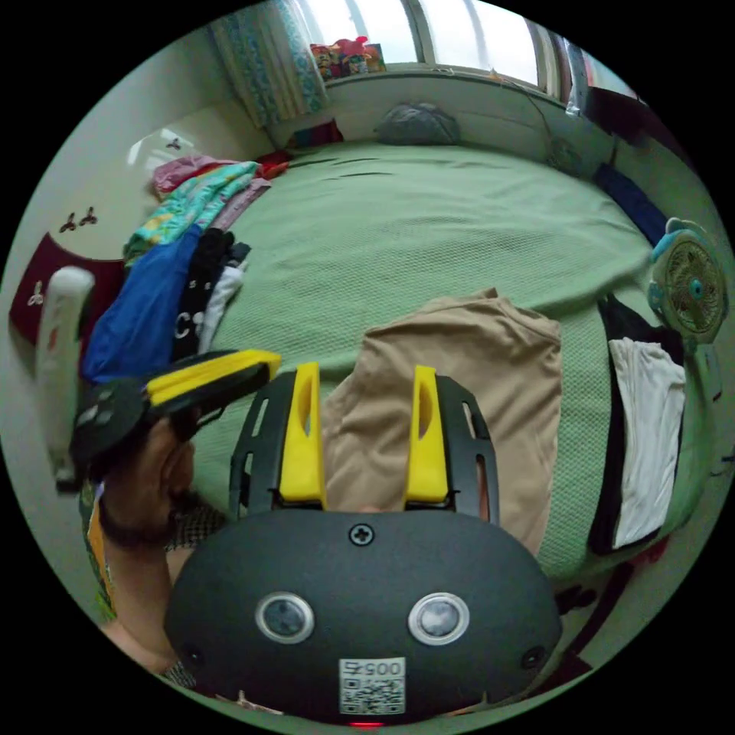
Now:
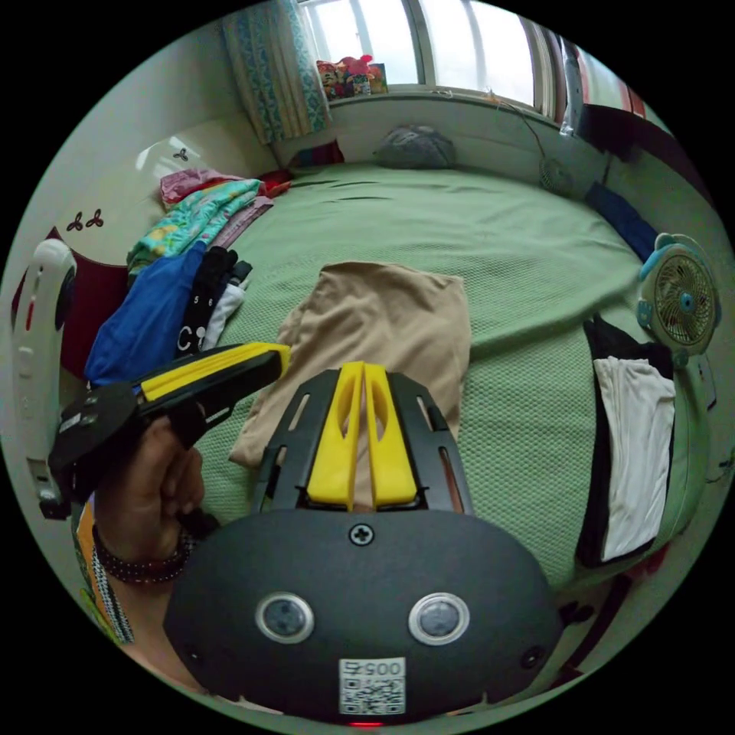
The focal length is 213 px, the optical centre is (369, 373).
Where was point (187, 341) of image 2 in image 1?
[185, 328]
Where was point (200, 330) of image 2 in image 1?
[198, 315]
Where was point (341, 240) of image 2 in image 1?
[344, 216]
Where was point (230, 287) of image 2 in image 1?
[228, 269]
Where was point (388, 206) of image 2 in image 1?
[391, 181]
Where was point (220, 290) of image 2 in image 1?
[217, 273]
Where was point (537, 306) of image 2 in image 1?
[551, 283]
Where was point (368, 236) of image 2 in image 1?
[372, 211]
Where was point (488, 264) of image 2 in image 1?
[499, 239]
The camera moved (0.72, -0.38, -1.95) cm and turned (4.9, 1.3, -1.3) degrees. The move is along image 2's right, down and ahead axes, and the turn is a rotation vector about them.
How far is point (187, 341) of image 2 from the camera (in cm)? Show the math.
Match in image 1: (185, 328)
Lens distortion: too large to triangulate
Estimated depth ≈ 33.9 cm
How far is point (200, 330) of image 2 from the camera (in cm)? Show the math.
Match in image 1: (198, 315)
Lens distortion: too large to triangulate
Estimated depth ≈ 35.4 cm
